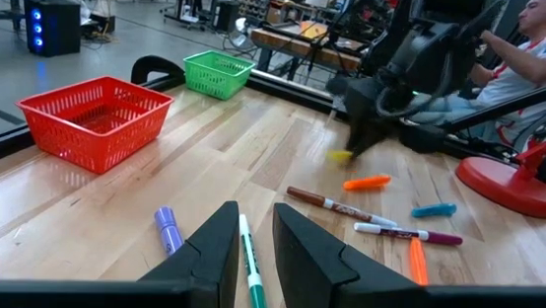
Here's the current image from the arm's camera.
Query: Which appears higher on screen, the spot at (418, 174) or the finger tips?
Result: In the 2D image, the spot at (418, 174) appears higher than the finger tips.
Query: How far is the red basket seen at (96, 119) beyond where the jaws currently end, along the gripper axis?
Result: Along the tool axis, the red basket seen at (96, 119) sits beyond the tool tip by 34.4 cm.
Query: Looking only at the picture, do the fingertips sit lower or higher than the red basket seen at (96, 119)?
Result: The fingertips are lower in the picture.
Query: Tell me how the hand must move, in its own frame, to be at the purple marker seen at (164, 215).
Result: In gripper coordinates, the offset from the fingertips to the purple marker seen at (164, 215) is 7.5 cm left, 9.1 cm down and 16.6 cm forward.
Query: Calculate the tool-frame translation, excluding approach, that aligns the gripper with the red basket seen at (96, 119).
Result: To line the gripper up with the red basket seen at (96, 119) in its own frame, it should move 20.3 cm left and 3.9 cm down.
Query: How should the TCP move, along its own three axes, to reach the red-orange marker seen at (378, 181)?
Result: The TCP reaches the red-orange marker seen at (378, 181) after a tool-frame translation of 20.2 cm right, 12.7 cm down and 33.4 cm forward.
